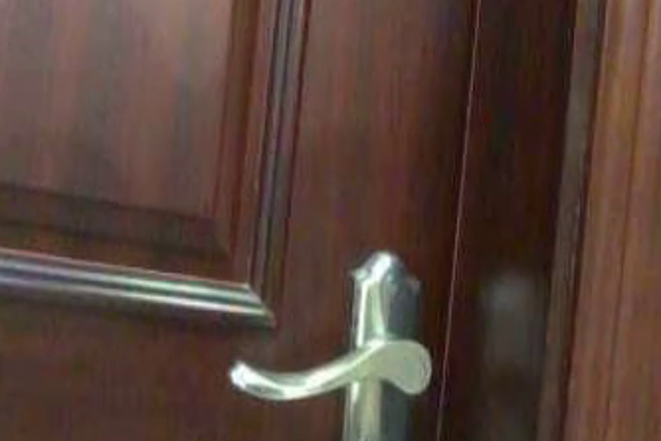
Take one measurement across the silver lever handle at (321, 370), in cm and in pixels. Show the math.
Actual size ~ 11.8 cm
Edge pixels: (230, 375), (430, 366)
Apparent size = sqrt((430 - 230)**2 + (375 - 366)**2) = 200 px
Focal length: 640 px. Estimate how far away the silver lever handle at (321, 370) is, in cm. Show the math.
Depth = focal length * actual size / apparent size = 640 * 11.8 / 200 = 37.8 cm
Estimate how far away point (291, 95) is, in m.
0.404
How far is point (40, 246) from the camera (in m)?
0.374
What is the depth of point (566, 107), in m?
0.347
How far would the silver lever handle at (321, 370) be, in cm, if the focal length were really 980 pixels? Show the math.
Depth = focal length * actual size / apparent size = 980 * 11.8 / 200 = 57.8 cm
